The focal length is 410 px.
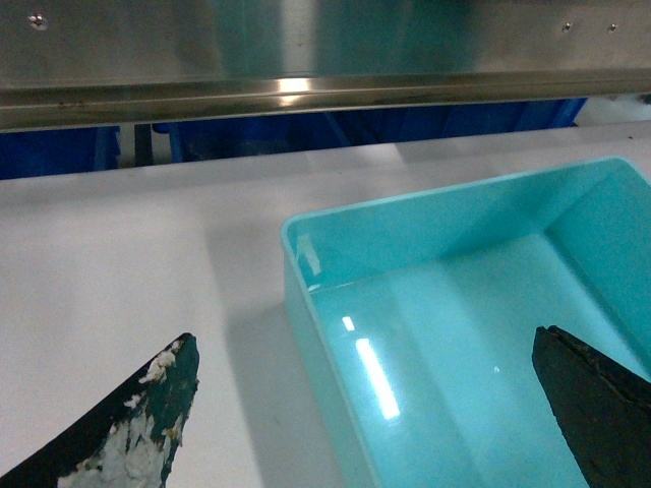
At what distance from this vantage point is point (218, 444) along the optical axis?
0.269 m

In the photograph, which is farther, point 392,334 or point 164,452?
point 392,334

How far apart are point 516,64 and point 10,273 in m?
0.455

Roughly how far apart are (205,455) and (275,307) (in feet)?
0.379

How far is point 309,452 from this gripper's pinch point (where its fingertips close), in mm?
208

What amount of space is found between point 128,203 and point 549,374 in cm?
36.4

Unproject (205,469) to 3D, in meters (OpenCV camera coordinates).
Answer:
(-0.082, 0.139, 0.260)

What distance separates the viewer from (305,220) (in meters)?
0.249

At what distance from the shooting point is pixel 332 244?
28.5cm

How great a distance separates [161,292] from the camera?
1.058 feet

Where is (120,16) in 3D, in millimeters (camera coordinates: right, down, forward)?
(-129, -143, 246)

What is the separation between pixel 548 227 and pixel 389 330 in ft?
0.706

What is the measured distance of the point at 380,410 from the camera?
0.969 ft

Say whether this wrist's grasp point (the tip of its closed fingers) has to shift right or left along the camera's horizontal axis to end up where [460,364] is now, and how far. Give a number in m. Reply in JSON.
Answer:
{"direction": "right", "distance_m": 0.093}

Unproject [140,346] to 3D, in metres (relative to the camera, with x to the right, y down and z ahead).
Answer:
(-0.141, 0.068, 0.297)

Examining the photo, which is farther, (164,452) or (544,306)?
(544,306)

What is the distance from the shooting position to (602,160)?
0.340m

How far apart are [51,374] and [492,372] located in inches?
12.78

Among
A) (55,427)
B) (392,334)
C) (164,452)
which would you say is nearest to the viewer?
(164,452)

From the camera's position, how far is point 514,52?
0.356 m

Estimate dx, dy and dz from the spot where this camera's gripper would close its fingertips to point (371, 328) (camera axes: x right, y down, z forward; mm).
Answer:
(22, 39, 230)

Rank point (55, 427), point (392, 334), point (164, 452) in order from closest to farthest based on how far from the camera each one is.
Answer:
point (164, 452)
point (55, 427)
point (392, 334)

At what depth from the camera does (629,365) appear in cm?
36.1

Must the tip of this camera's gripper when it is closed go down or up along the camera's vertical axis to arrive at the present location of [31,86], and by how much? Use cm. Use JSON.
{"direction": "up", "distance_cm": 13.0}

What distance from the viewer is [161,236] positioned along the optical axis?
35.1 cm

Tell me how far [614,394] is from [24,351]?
338 millimetres

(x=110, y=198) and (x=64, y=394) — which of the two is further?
(x=110, y=198)
